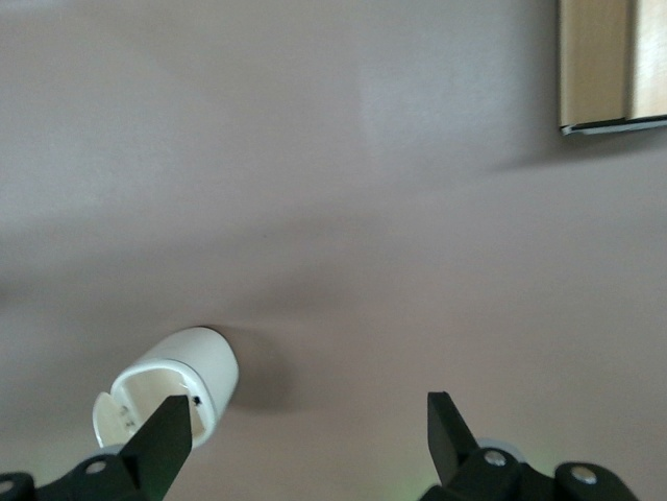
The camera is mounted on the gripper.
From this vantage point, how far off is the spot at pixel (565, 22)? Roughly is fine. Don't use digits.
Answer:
nineteen inches
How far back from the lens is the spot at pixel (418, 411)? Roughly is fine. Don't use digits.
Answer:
twenty-five inches
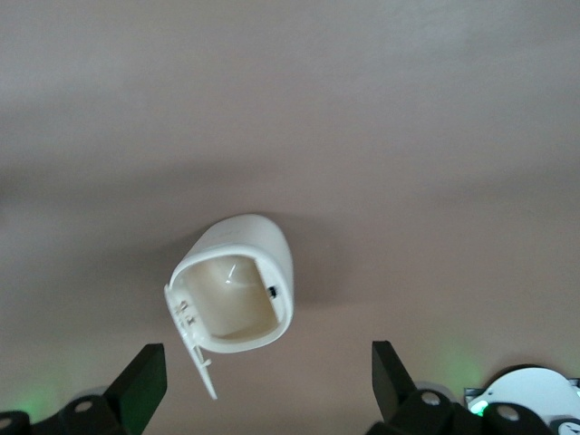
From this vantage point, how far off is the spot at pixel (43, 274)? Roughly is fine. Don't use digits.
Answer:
twenty-one inches
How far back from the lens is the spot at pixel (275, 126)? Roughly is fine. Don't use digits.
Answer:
eighteen inches
